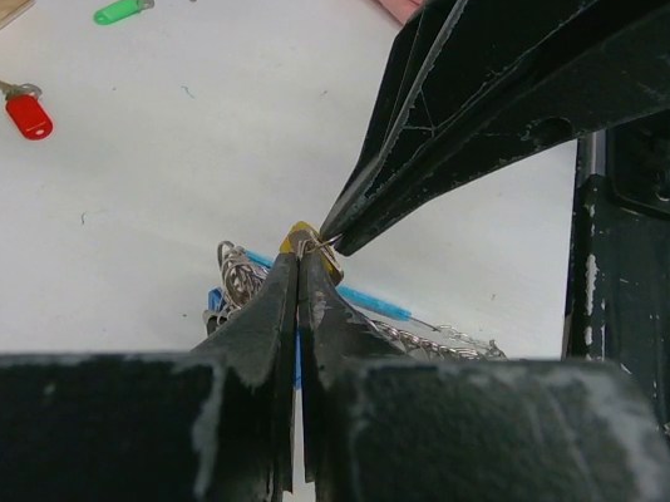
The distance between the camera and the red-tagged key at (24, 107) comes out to 36.4 centimetres.
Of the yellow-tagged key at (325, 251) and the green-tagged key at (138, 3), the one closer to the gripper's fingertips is the yellow-tagged key.
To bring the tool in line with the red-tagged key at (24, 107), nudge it left.
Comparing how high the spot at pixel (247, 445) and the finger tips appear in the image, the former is lower.
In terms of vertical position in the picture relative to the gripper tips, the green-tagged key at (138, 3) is further up.
